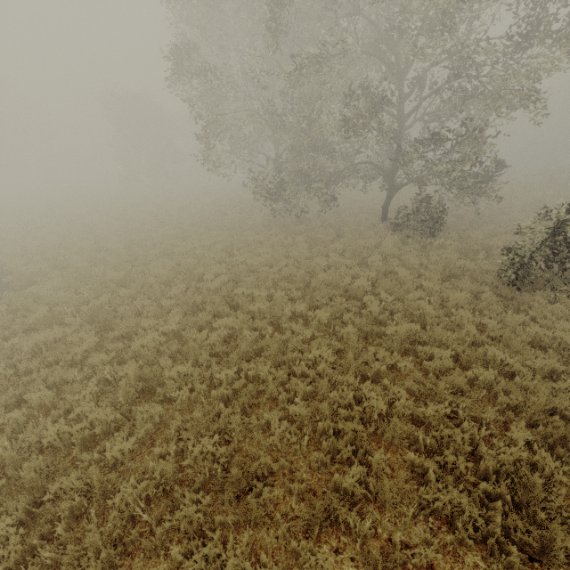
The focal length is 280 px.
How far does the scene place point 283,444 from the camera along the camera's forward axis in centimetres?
504

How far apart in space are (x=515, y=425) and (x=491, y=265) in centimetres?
775

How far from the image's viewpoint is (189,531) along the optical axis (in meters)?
3.95

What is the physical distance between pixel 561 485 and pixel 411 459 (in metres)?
2.01

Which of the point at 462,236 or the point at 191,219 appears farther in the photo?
the point at 191,219

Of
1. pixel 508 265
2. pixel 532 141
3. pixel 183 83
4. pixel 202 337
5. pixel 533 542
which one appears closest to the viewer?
pixel 533 542

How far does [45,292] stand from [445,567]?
44.0 ft

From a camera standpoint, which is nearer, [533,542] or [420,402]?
[533,542]

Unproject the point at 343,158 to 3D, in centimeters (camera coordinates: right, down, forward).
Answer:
(411, -888, 2008)

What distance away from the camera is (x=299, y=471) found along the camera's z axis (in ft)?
15.8

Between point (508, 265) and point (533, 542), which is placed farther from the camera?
point (508, 265)

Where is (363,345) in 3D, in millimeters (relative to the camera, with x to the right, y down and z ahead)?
(2049, 1563, 7410)

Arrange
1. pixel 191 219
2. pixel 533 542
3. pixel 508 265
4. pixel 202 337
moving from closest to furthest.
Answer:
pixel 533 542 < pixel 202 337 < pixel 508 265 < pixel 191 219

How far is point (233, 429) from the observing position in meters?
5.29

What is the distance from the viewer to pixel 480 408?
212 inches

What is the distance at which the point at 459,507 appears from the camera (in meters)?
3.98

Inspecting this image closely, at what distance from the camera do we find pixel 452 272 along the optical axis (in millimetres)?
10945

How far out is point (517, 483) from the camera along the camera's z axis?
4027 mm

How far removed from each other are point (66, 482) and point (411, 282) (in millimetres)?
10133

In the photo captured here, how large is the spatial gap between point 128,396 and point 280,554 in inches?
165

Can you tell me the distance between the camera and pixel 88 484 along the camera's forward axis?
4.61m
